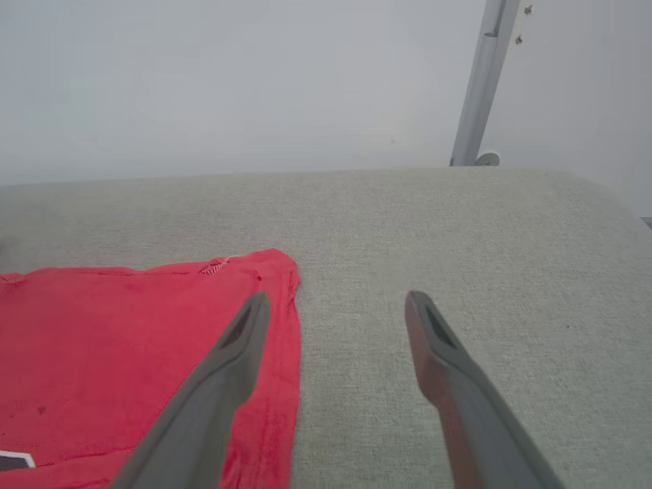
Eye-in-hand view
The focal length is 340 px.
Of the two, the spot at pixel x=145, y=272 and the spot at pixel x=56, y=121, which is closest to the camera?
The spot at pixel x=145, y=272.

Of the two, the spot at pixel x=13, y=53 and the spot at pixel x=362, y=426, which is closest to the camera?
The spot at pixel x=362, y=426.

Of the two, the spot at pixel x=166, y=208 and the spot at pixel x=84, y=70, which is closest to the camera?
The spot at pixel x=166, y=208.

